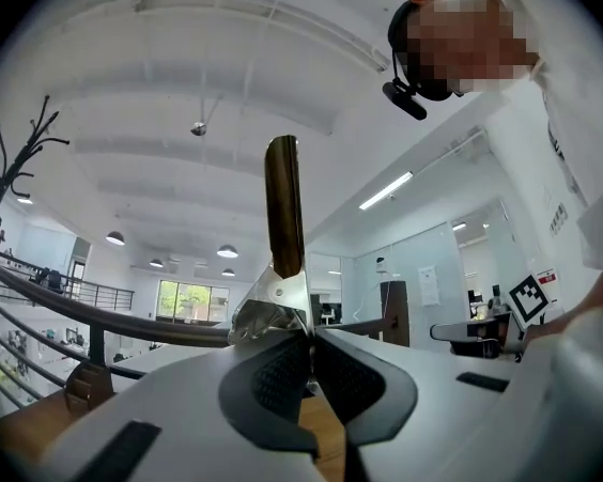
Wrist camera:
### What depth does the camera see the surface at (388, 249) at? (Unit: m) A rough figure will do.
3.2

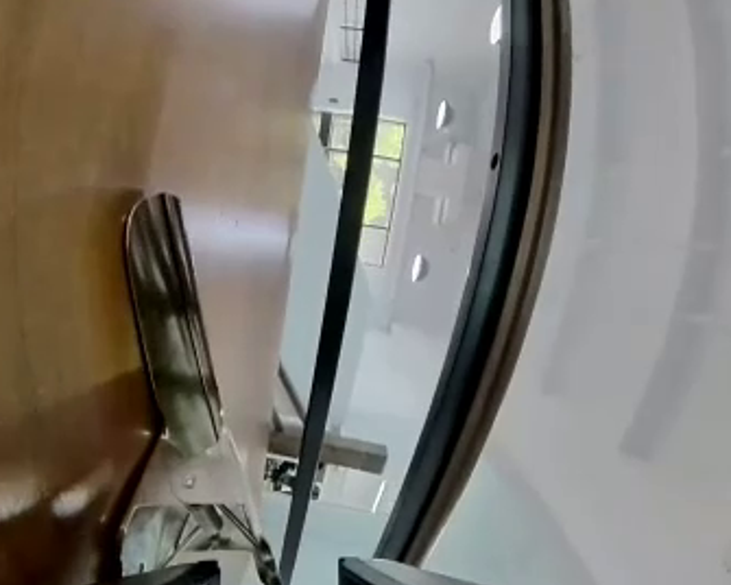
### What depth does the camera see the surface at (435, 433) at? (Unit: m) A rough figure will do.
0.4

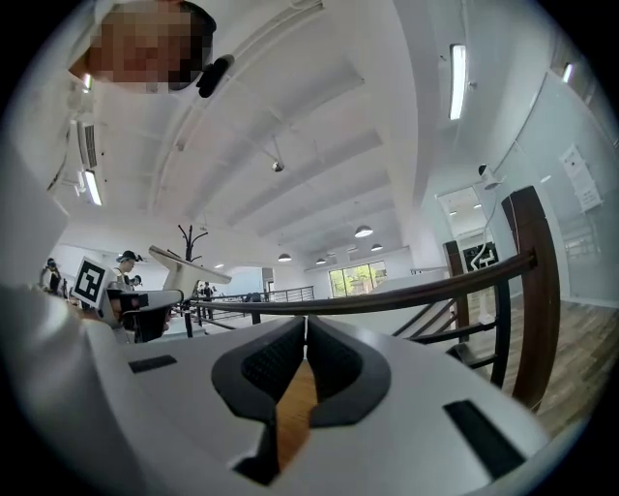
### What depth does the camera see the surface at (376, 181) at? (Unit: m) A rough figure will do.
3.8

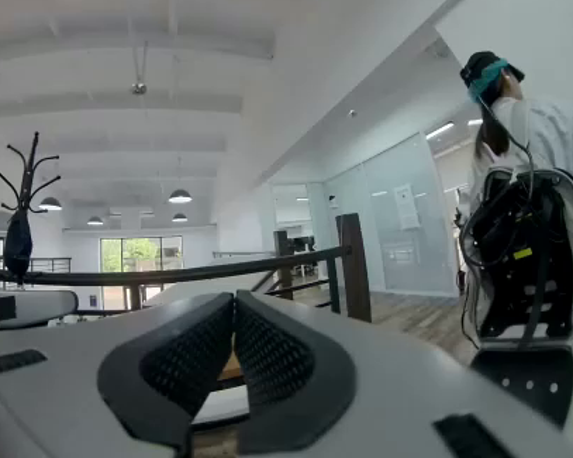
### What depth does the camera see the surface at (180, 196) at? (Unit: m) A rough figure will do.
4.1

